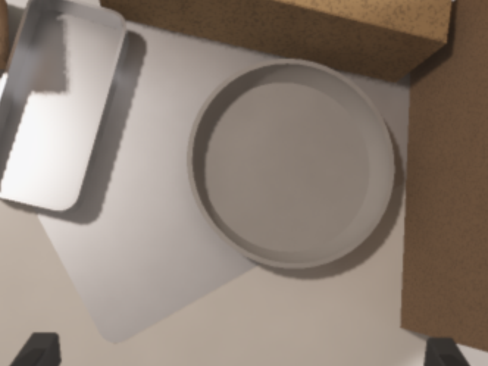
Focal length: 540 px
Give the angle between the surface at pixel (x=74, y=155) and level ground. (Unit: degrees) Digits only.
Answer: 0
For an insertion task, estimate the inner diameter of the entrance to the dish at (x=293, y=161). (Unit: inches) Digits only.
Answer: 5
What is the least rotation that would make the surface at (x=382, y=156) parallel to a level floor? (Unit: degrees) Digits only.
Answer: 66
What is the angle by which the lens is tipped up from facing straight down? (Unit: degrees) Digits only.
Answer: 12
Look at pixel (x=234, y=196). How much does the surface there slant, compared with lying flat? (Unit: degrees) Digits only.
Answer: 0
